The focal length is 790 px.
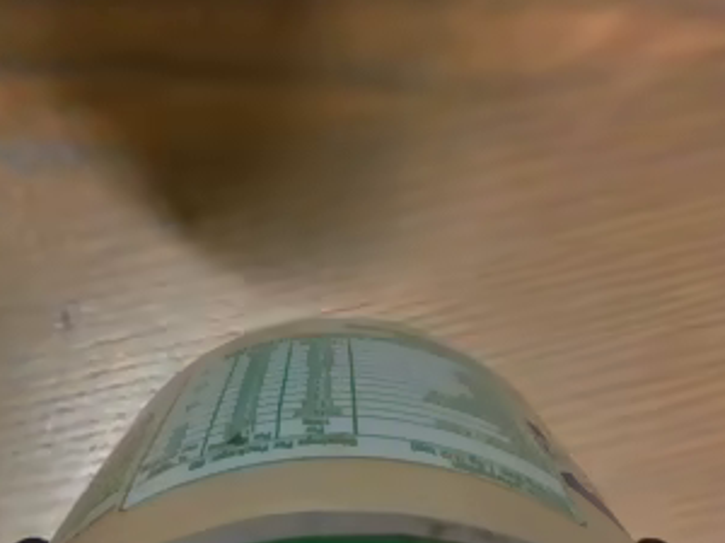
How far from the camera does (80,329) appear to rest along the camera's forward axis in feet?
0.61

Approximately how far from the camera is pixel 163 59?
18.1cm

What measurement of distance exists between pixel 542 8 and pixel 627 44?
2.6 cm

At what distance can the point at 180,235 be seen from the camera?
189mm

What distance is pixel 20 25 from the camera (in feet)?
0.56

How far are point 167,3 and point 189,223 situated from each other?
0.165 feet

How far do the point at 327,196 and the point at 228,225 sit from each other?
0.03m

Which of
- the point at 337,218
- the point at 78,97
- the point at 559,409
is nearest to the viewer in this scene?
the point at 78,97

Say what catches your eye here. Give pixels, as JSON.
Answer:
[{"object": "printed label", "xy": [322, 406]}]

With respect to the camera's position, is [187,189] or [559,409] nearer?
[187,189]

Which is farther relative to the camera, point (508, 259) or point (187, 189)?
point (508, 259)

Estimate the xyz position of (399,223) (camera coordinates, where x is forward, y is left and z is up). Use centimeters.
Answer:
(20.2, -0.9, 1.2)

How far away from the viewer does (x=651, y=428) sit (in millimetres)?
233

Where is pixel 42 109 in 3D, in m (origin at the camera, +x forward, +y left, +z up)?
(0.176, 0.073, 0.037)

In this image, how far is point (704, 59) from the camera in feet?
0.71

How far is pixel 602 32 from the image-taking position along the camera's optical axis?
0.21 meters

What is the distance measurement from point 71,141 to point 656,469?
0.616 feet

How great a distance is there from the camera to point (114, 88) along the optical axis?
179 mm
